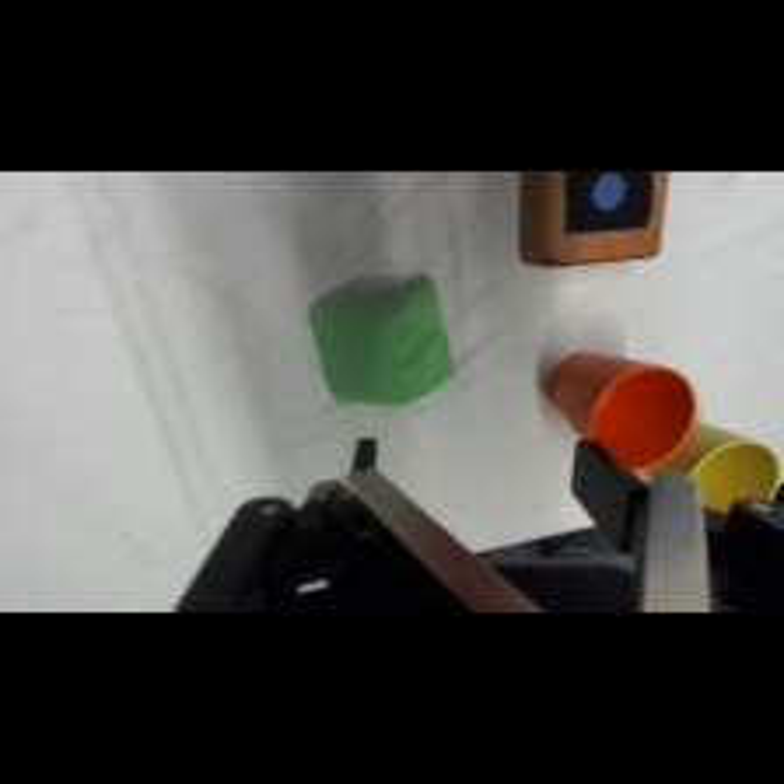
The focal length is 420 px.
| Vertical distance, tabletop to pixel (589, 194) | 1.5 inches |
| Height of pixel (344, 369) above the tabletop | 1.1 inches |
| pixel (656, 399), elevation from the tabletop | 2.0 inches |
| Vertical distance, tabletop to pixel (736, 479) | 1.4 inches |
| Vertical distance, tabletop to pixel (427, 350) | 1.3 inches |
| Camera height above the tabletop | 13.0 inches |
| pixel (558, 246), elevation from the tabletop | 1.5 inches |
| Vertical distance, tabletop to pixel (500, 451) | 0.0 inches |
